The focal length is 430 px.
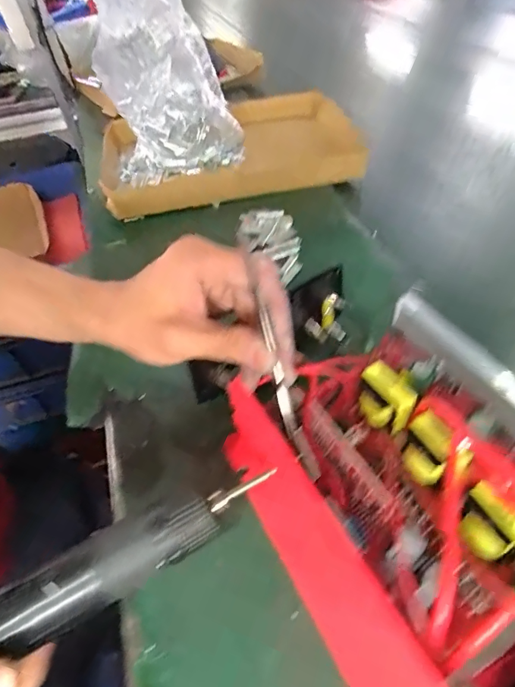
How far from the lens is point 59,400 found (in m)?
0.876

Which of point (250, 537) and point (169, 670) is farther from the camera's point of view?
point (250, 537)

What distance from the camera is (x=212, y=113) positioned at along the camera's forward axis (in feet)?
1.803

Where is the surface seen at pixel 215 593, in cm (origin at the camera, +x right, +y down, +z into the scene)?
(-2.2, 13.5, 22.3)

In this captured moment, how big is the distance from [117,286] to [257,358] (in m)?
0.106

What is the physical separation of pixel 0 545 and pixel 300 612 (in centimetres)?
28.2

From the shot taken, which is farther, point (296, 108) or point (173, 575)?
point (296, 108)

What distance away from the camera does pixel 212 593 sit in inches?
8.78

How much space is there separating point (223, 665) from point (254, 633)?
0.067 feet

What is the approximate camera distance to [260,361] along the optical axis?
0.243 m

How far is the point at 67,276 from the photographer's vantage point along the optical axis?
308mm

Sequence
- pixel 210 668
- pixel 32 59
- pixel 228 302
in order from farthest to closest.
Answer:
pixel 32 59 → pixel 228 302 → pixel 210 668

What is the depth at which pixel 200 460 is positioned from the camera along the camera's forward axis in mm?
283

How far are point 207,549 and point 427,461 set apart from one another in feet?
0.433

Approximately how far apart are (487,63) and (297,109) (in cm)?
53.6

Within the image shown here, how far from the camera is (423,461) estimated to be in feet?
0.712

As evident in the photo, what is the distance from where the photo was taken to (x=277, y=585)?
0.223 metres

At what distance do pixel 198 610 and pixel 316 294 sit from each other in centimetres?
21.9

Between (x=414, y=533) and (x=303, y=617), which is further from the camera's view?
(x=303, y=617)

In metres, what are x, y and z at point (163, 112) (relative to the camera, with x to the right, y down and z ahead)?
(-0.107, -0.264, 0.516)

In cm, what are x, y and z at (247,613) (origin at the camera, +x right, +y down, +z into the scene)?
(-0.5, 14.3, 21.6)

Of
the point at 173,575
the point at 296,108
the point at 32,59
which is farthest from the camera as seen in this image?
the point at 32,59

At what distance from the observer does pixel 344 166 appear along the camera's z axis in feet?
1.767
